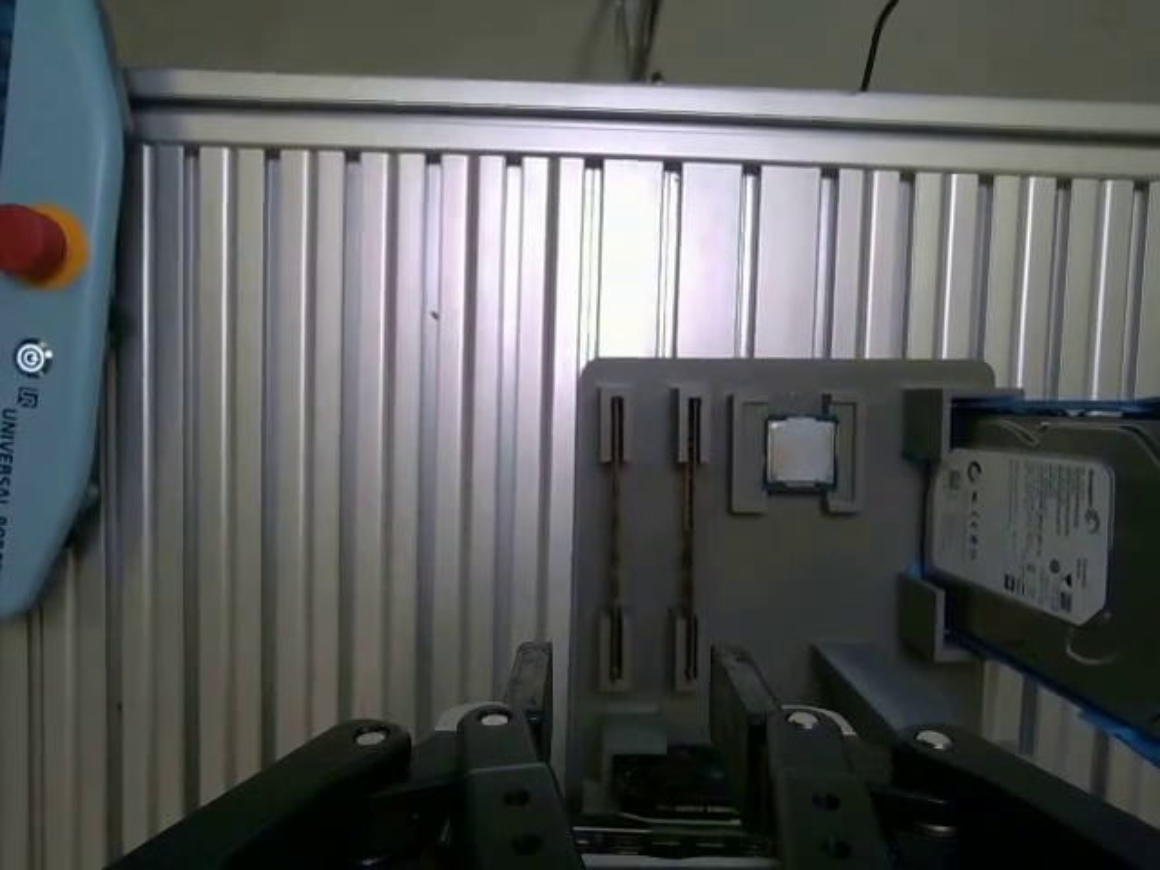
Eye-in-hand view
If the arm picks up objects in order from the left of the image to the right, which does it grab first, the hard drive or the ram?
The ram
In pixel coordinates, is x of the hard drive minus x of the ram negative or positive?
Positive
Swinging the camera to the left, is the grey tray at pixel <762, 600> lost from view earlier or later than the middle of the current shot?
Earlier
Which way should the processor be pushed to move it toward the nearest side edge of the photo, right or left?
Right
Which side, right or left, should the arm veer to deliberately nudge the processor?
Right
